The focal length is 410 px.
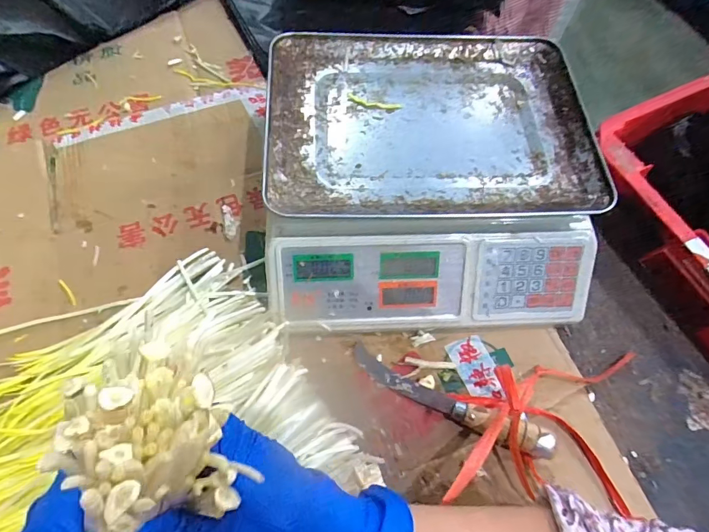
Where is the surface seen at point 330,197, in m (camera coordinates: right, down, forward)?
(-0.022, -0.064, 0.383)

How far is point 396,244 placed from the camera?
40.2cm

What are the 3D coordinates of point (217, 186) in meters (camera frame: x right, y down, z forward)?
(-0.173, -0.101, 0.524)

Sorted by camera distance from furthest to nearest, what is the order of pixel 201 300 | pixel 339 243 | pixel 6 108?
pixel 6 108 > pixel 201 300 > pixel 339 243

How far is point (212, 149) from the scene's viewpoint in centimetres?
54.7

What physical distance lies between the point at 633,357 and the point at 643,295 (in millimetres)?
80

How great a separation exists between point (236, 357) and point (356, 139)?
0.241 m

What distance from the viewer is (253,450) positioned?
24.0 centimetres

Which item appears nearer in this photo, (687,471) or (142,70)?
(687,471)

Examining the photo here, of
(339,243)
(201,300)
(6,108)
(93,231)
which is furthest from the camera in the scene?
(6,108)

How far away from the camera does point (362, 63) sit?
0.461 m

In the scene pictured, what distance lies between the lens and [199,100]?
0.572 meters

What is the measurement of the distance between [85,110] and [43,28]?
6.56 inches

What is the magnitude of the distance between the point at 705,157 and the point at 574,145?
0.608 ft

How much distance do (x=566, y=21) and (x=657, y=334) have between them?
1.613 metres

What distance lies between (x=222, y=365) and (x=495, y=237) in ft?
0.925

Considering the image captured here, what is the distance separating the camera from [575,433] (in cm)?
39.6

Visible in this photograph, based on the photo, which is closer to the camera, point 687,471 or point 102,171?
point 687,471

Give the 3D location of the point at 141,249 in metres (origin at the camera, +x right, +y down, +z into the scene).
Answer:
(-0.250, -0.019, 0.485)

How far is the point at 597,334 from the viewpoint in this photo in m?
0.450

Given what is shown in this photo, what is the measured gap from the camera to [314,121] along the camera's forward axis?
1.394 ft

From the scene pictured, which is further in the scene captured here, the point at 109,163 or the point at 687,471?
the point at 109,163

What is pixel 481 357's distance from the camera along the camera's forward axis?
1.427 ft
